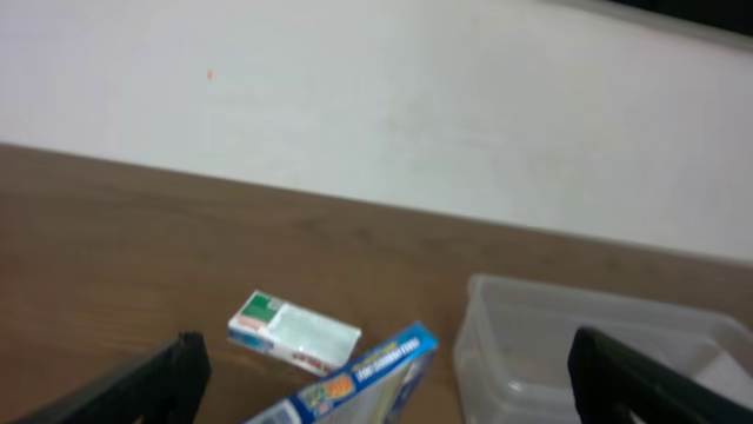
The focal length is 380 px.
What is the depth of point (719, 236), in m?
0.743
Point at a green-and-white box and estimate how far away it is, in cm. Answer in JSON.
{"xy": [291, 333], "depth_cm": 36.6}
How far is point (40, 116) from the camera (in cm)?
57.9
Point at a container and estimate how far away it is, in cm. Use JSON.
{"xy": [526, 316], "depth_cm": 39.7}
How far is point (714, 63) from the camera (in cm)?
57.9
